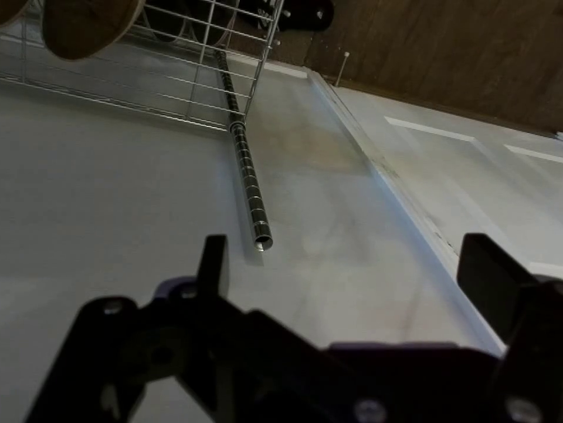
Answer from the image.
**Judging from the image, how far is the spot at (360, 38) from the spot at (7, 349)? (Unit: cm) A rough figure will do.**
122 cm

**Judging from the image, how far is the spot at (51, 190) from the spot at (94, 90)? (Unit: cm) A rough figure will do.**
29 cm

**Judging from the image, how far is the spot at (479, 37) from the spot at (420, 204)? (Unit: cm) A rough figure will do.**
91 cm

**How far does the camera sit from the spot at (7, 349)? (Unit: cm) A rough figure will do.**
32 cm

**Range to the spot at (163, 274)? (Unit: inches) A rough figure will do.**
17 in

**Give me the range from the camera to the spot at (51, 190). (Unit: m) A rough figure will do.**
0.48 m

